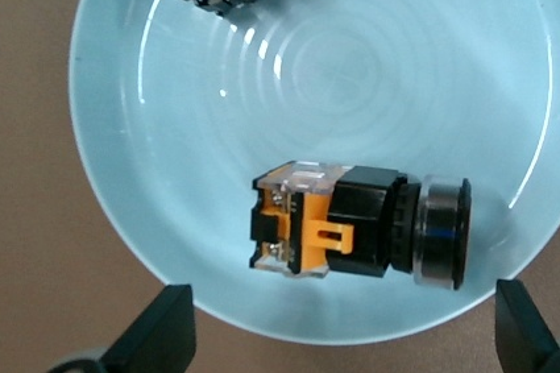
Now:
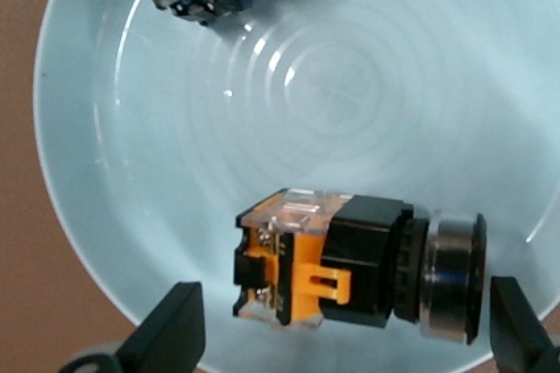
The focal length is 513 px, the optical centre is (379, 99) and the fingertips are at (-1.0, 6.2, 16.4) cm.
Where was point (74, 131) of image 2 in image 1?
[104, 110]
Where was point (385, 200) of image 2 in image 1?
[382, 170]
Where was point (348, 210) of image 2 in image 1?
[350, 176]
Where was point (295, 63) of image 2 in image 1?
[302, 50]
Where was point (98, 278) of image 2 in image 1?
[126, 239]
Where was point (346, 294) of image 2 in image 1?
[349, 245]
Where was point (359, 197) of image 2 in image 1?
[359, 167]
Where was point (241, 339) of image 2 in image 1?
[256, 291]
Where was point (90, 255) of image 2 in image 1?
[119, 218]
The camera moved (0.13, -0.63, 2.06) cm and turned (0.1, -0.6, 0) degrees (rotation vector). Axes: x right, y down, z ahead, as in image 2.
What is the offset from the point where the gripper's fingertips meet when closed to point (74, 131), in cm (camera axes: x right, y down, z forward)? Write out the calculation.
In image 1: (104, 110)
Lens distortion: small
Without the rotation = (104, 110) rotated by (-0.1, 0.6, 0) degrees = (111, 111)
Shift in x = 111 - 74 = 37 px
Pixels from centre = 111 - 379 = -268 px
Depth = (focal length · move right - pixels from centre · move ahead) / shift = (513 · 0.13 - (-268) · 2.06) / 37 = (66.69 - (-552.08)) / 37 = 618.77 / 37 = 16.7 cm
Right of the camera ≈ -10.1 cm
Down from the camera ≈ 1.0 cm
From the fingertips = (right, down, depth) - fingertips = (-10.1, 1.0, 16.7) - (-1.0, 6.2, 16.4) = (-9.1, -5.2, 0.3) cm
Would closing now pinch that exact spot? no
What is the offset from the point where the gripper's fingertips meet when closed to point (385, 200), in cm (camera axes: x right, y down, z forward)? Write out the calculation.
In image 1: (382, 170)
Lens distortion: small
Without the rotation = (382, 170) rotated by (-0.1, 0.6, 0) degrees = (387, 171)
Shift in y = 171 - 200 = -29 px
Pixels from centre = 171 - 99 = 72 px
Depth = (focal length · move down - pixels from centre · move ahead) / shift = (513 · (-0.63) - 72 · 2.06) / (-29) = (-323.19 - 148.32) / (-29) = -471.51 / (-29) = 16.3 cm
Right of the camera = (x - centre x) · depth / focal length = (385 - 379) · 16.3 / 513 = 0.2 cm
Down from the camera = (y - centre y) · depth / focal length = (200 - 99) · 16.3 / 513 = 3.2 cm
From the fingertips = (right, down, depth) - fingertips = (0.2, 3.2, 16.3) - (-1.0, 6.2, 16.4) = (1.2, -3.0, -0.1) cm
Would closing now pinch that exact spot? no
